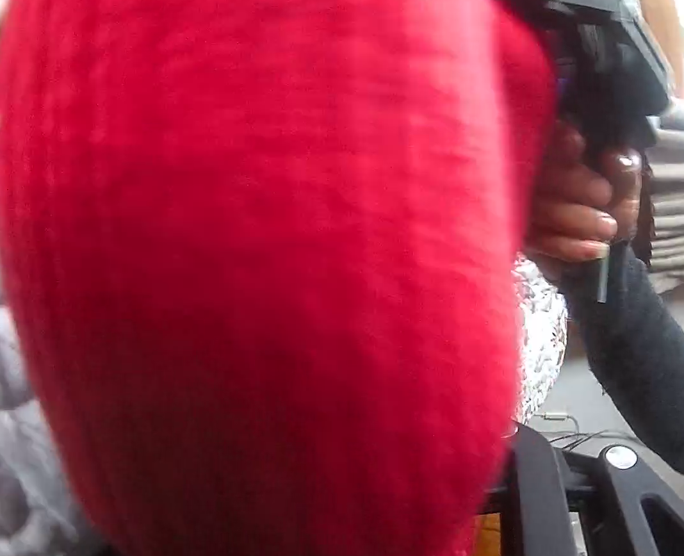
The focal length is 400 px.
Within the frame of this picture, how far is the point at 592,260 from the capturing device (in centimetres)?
21.3

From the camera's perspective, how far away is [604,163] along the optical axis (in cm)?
19.7

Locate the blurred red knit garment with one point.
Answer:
(271, 214)

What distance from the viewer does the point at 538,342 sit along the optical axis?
0.500 metres

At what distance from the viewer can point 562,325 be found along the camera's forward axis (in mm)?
561

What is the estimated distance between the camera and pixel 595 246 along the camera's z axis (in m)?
0.206

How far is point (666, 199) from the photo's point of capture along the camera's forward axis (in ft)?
2.564
